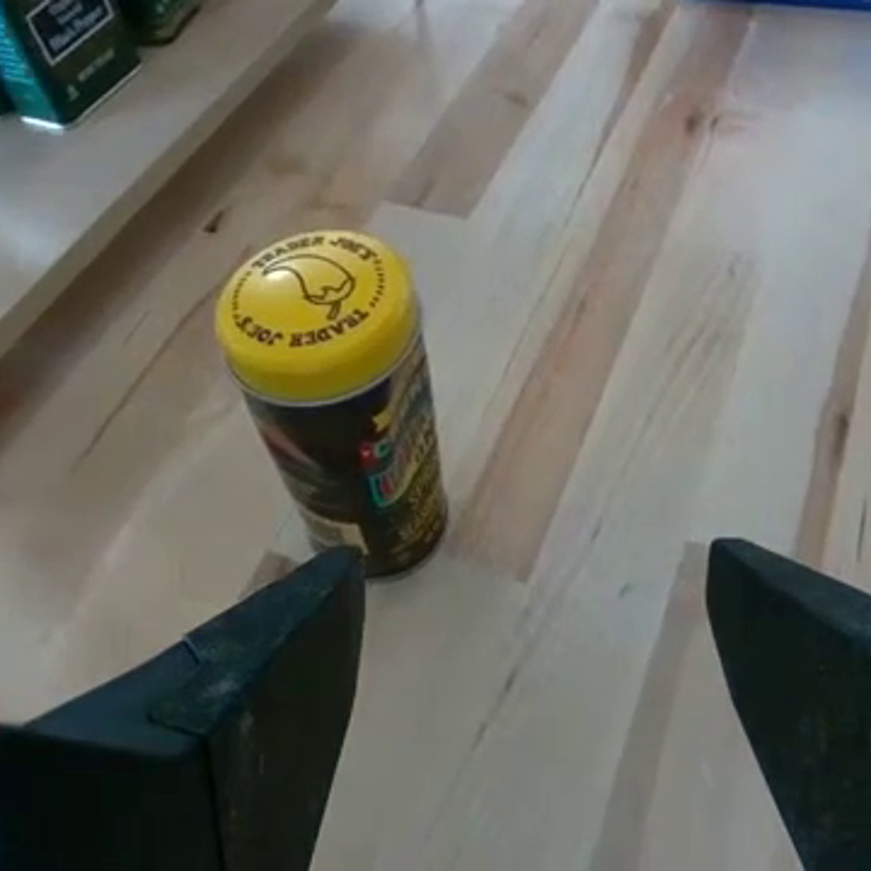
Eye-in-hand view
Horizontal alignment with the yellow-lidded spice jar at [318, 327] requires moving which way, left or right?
Left, that's it.

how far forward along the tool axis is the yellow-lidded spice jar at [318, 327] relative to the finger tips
Looks like 7.9 centimeters.

